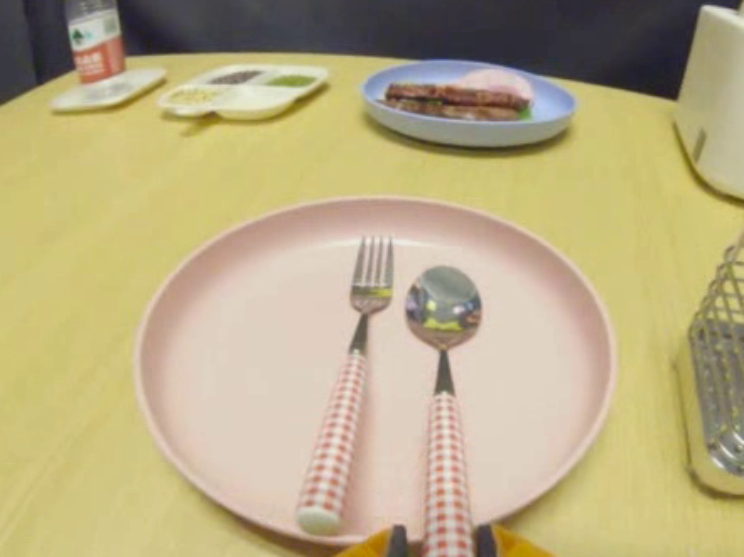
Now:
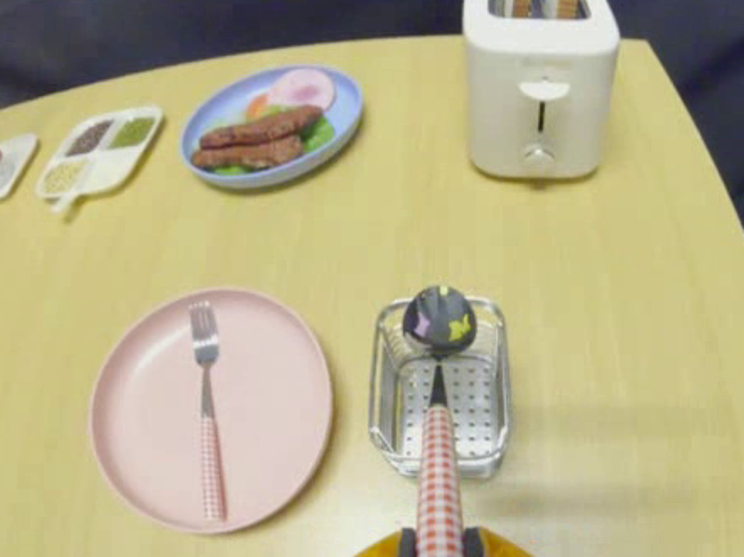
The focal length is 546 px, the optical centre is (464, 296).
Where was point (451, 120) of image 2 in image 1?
[665, 142]
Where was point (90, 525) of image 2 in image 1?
[41, 490]
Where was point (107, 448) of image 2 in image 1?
[141, 363]
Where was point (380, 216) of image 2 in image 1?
[605, 202]
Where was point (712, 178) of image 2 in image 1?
out of view
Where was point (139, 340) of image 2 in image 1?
[260, 241]
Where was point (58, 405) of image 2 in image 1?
[77, 305]
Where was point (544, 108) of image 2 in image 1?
out of view
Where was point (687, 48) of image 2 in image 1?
out of view
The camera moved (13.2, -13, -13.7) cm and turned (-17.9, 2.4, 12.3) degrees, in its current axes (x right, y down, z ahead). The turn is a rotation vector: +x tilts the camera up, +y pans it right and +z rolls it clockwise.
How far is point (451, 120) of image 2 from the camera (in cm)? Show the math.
Match in image 1: (665, 142)
Lens distortion: too large to triangulate
Estimated depth ~ 55.5 cm
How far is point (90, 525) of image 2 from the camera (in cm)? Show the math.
Match in image 1: (41, 490)
Lens distortion: too large to triangulate
Estimated depth ~ 30.4 cm
